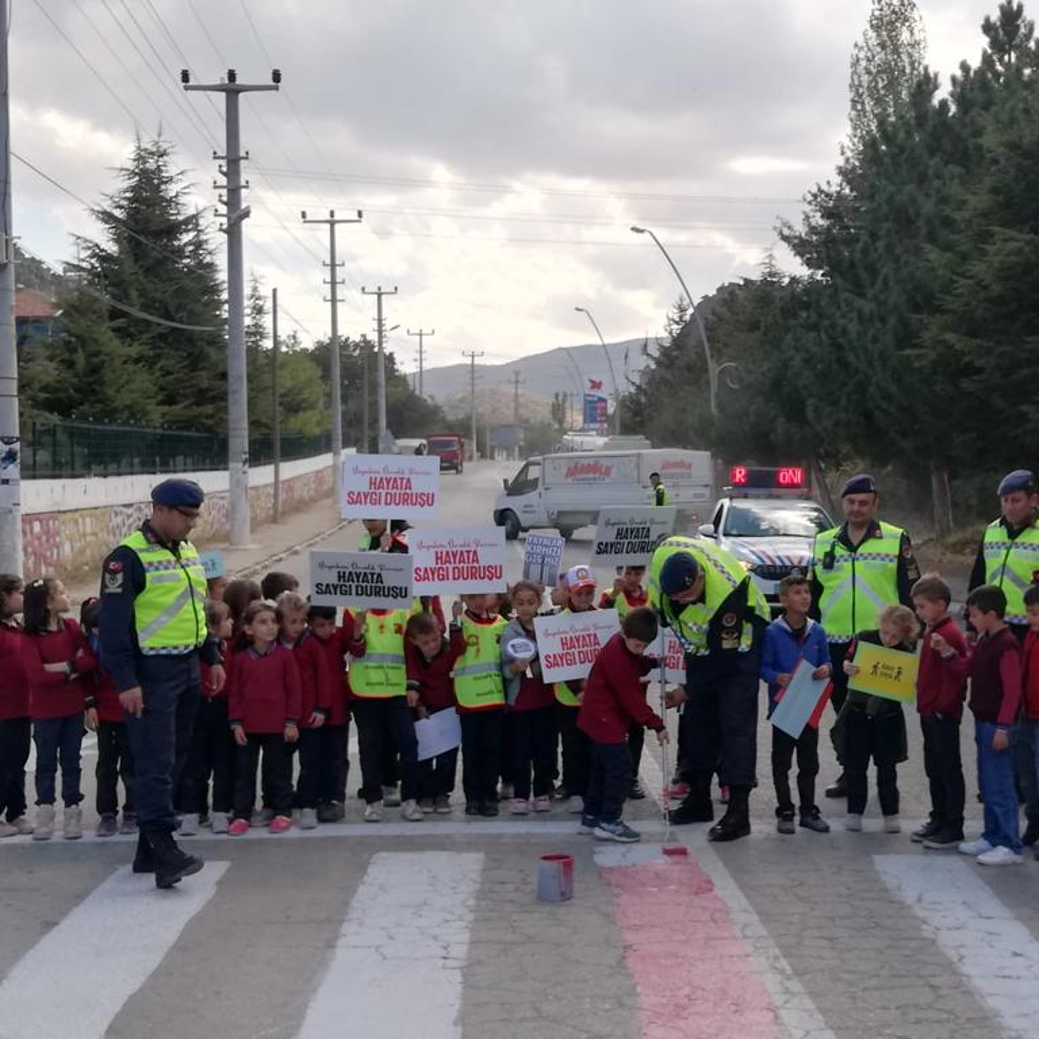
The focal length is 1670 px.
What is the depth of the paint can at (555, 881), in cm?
757.8
